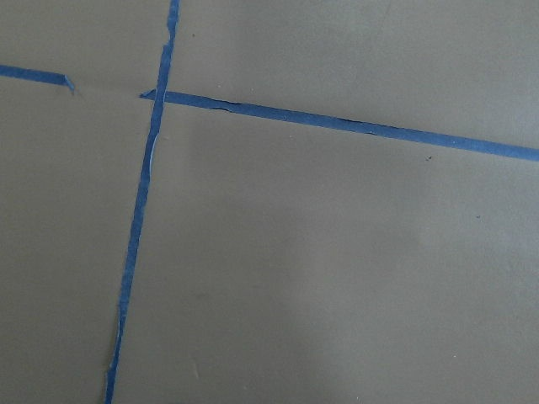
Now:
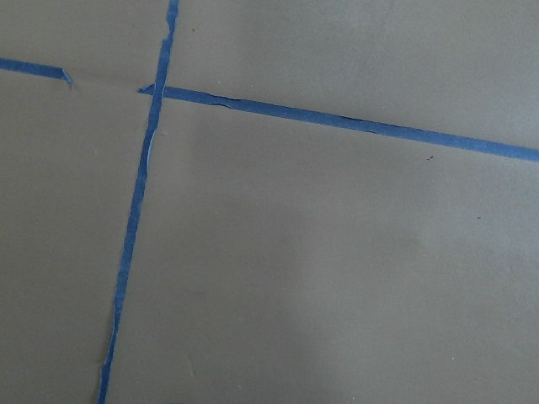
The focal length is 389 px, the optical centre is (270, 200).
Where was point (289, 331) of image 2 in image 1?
[292, 331]
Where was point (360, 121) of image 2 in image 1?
[360, 123]
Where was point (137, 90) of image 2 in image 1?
[139, 95]
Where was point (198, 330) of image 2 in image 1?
[202, 332]
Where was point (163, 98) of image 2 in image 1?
[165, 103]
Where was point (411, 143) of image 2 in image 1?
[410, 144]
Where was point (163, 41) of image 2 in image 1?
[164, 47]
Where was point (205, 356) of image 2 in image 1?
[210, 358]
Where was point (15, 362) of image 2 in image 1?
[21, 366]
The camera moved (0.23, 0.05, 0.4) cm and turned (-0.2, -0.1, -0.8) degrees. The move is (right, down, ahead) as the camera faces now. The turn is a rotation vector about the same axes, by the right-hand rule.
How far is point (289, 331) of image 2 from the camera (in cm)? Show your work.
In image 1: (292, 331)
Lens distortion: small
With the camera's turn undone = (292, 331) rotated by (0.2, 0.1, 0.8) degrees = (291, 330)
Shift in x = 291 − 289 = 2 px, too small to triangulate
Depth by eye ≈ 34.0 cm
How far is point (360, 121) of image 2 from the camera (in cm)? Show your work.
In image 1: (360, 123)
Lens distortion: small
With the camera's turn undone = (360, 123) rotated by (0.2, 0.1, 0.8) degrees = (362, 123)
Shift in x = 362 − 360 = 2 px, too small to triangulate
Depth by eye ≈ 33.3 cm
